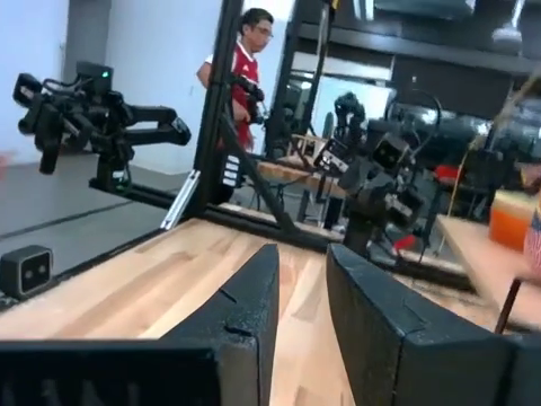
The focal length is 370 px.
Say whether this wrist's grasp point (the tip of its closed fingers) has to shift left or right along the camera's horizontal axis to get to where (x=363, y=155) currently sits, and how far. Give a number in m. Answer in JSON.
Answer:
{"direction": "right", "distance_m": 0.133}

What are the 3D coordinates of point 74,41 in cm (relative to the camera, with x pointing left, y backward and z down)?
(191.3, -358.8, -158.4)

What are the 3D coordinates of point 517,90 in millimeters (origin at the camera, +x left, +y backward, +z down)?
(-2135, -3098, -967)

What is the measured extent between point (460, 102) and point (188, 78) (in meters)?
2.577

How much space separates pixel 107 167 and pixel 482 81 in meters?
3.364

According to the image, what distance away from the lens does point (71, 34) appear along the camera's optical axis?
139.92 inches

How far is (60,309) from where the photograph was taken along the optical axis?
0.413 meters

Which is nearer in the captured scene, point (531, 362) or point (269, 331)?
point (531, 362)

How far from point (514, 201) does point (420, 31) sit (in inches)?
130.18

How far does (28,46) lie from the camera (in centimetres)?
323.0

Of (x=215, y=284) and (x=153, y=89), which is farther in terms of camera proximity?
(x=153, y=89)

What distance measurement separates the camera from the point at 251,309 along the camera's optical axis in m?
0.067

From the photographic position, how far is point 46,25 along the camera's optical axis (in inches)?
130.89

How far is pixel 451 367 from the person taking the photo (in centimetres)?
4.8

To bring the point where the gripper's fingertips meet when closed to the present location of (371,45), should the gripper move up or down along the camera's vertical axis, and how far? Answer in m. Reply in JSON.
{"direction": "up", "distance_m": 1.441}

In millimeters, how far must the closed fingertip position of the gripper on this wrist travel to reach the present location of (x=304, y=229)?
778

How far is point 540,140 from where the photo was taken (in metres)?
2.676

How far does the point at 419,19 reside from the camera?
3246 millimetres

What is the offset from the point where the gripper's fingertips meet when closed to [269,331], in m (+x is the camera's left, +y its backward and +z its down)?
(0.012, 0.033, 0.008)

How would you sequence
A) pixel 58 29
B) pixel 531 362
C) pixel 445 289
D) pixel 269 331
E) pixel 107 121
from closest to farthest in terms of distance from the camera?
pixel 531 362
pixel 269 331
pixel 445 289
pixel 107 121
pixel 58 29

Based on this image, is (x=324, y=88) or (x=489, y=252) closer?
(x=489, y=252)

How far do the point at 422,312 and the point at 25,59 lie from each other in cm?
405.0

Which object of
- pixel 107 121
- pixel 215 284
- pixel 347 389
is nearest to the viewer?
pixel 347 389

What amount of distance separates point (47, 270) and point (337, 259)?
443mm

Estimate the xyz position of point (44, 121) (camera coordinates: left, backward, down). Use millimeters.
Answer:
(425, -691, -154)

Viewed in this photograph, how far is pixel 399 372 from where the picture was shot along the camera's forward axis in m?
0.062

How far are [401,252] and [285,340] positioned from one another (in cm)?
42.0
